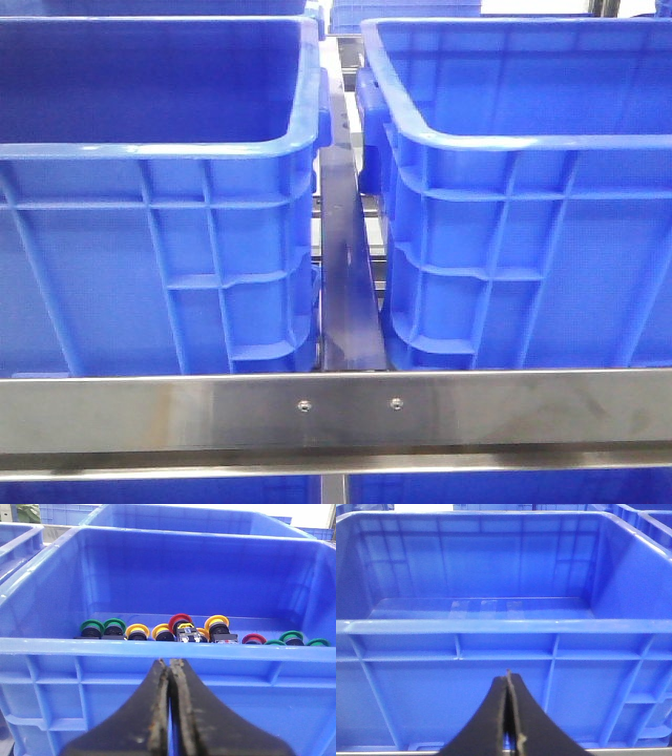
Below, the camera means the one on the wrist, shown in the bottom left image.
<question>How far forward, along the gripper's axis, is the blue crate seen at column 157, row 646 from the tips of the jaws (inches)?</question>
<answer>2</answer>
